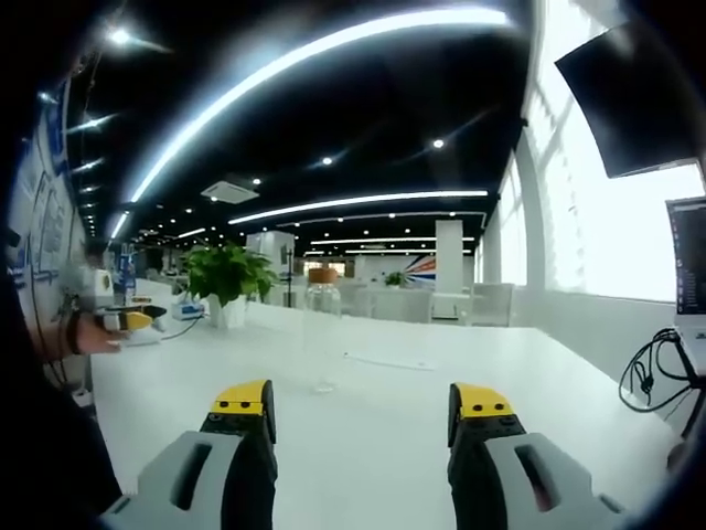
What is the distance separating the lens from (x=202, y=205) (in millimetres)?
4184

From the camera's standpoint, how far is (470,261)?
5.196m

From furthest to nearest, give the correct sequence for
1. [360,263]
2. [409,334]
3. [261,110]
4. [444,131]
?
[360,263]
[444,131]
[261,110]
[409,334]

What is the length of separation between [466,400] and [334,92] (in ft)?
8.804

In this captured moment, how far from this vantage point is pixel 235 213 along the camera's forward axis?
474.7cm

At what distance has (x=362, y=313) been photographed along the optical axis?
1.287 m

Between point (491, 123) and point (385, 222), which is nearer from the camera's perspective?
point (491, 123)

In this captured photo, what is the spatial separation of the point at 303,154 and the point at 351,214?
80.14 inches

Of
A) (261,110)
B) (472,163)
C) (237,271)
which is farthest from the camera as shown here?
(472,163)

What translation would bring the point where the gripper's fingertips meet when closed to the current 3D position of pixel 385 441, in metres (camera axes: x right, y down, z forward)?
(0.017, 0.150, 0.099)

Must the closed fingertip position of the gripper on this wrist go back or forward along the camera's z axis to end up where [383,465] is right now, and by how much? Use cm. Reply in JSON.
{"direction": "forward", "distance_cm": 5.3}

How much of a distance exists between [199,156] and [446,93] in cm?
350.7

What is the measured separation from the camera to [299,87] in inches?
70.52

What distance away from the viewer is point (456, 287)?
464.1 centimetres

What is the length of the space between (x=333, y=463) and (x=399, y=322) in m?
0.944

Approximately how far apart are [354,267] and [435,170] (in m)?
2.616

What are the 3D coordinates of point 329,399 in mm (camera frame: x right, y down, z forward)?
(-54, 209, 339)

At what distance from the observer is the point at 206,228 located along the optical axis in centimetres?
500.1

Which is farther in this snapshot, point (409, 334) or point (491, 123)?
point (491, 123)

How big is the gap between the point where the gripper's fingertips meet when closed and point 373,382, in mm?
329

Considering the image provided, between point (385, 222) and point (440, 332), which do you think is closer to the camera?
point (440, 332)

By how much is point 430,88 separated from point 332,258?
3893 mm

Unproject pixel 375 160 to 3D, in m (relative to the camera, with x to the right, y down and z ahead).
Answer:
(0.198, -1.662, 3.217)

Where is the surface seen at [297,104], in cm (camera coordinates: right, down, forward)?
(-72.7, -186.6, 203.7)

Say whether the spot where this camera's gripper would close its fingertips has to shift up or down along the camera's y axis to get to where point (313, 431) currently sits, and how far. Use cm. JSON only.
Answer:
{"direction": "down", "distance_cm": 14.8}

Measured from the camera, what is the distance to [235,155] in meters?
2.807

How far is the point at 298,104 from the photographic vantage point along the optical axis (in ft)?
6.709
